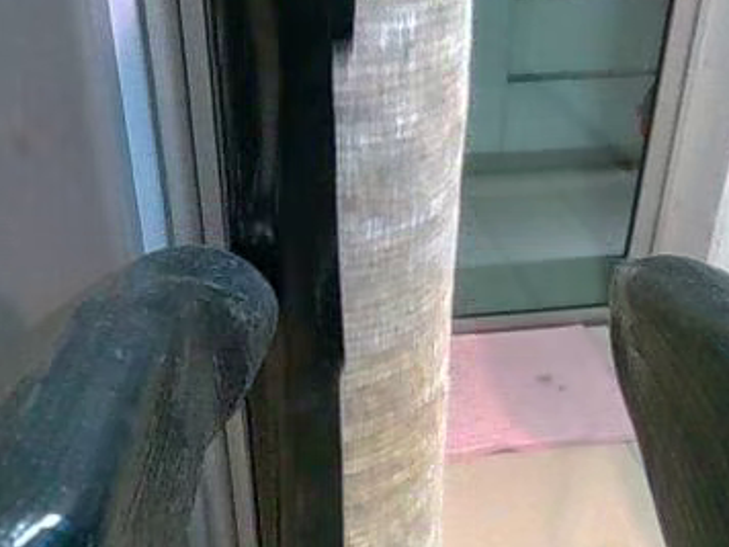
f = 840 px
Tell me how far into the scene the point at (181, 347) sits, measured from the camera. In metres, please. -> I'd estimate 0.08m.
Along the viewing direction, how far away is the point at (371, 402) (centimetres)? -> 11cm or so.
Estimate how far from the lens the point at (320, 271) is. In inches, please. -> The camera is 4in from the point at (320, 271).
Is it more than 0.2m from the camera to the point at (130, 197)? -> no
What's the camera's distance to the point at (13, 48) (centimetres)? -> 9cm from the camera.
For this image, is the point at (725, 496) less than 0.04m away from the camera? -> no
